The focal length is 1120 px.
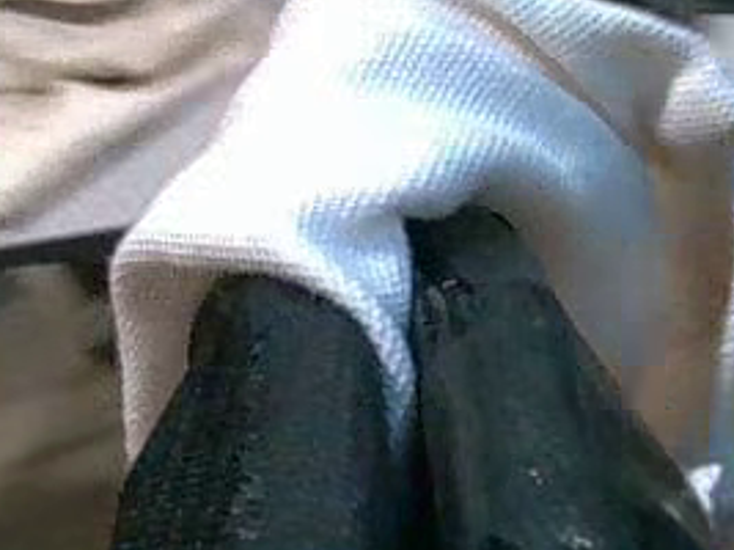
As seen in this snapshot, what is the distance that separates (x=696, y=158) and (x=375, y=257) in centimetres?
4.7

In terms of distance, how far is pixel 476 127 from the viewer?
9.1cm

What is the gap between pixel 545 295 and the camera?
8.0 cm

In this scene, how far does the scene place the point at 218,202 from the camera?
81mm

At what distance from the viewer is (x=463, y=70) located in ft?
0.304

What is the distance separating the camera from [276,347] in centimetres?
7.0

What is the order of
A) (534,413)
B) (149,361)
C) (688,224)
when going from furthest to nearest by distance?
(688,224), (149,361), (534,413)

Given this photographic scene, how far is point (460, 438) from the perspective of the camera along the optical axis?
6.6cm

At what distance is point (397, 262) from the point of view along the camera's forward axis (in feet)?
0.264

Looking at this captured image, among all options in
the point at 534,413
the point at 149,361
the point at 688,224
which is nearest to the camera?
the point at 534,413

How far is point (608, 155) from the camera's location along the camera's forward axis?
0.109m

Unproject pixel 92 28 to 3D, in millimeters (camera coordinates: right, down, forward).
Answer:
(-192, -171, 756)

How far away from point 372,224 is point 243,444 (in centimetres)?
2.2

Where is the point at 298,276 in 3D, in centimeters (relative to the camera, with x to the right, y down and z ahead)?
(-0.5, 0.0, 7.4)

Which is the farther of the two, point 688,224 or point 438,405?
point 688,224

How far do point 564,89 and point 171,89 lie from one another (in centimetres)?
56.8

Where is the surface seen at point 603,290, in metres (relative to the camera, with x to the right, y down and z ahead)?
(0.024, 0.002, 0.115)

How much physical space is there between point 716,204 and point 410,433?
0.186 feet

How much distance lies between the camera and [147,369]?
8.9 centimetres

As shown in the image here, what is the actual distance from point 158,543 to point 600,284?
6.4cm

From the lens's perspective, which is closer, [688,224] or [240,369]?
[240,369]

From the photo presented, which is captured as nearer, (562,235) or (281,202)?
(281,202)
